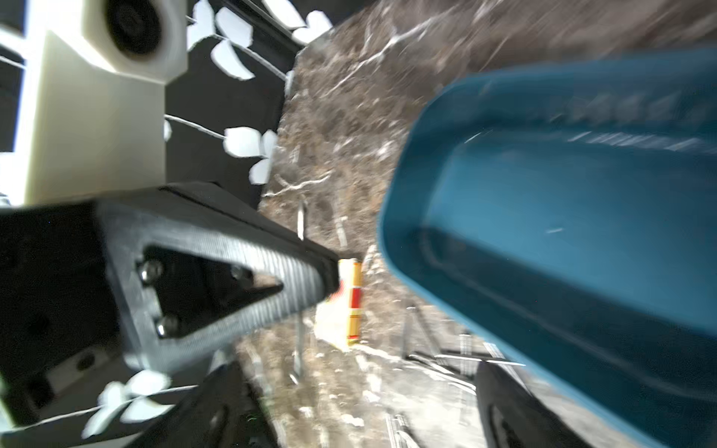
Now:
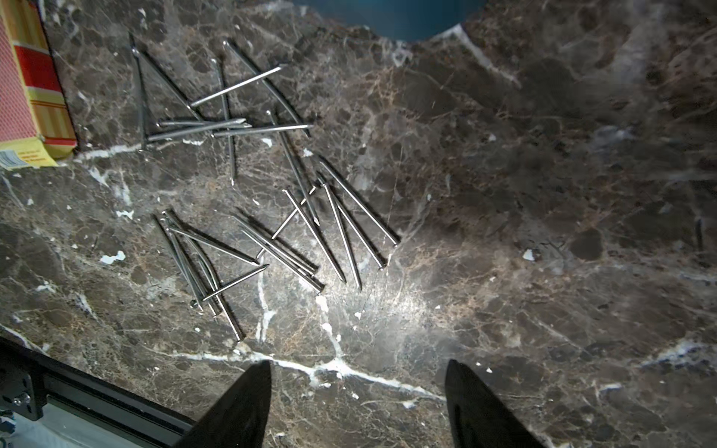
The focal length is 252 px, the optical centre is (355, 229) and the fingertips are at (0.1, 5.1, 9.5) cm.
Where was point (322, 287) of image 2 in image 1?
out of view
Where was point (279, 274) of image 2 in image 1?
out of view
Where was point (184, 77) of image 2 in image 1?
[436, 332]
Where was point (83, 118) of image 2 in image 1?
[365, 325]
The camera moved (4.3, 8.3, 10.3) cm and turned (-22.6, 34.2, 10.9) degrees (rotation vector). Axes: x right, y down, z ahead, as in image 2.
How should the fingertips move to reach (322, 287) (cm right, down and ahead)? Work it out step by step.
In image 1: out of view, so can't triangulate
Depth: about 18.4 cm
Right of the camera: about -2.4 cm
Down from the camera: about 3.9 cm
Offset = (right, down, depth) - fingertips = (-2.4, 3.9, 18.4) - (0.1, 5.1, 9.5) = (-2.5, -1.2, 8.9) cm
If I closed now, would that point be between the fingertips? no
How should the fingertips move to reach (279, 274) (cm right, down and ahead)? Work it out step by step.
In image 1: out of view, so can't triangulate
Depth: about 19.0 cm
Right of the camera: about -5.7 cm
Down from the camera: about 3.2 cm
Offset = (right, down, depth) - fingertips = (-5.7, 3.2, 19.0) - (0.1, 5.1, 9.5) = (-5.8, -1.9, 9.5) cm
If I closed now, would that point be between the fingertips? no
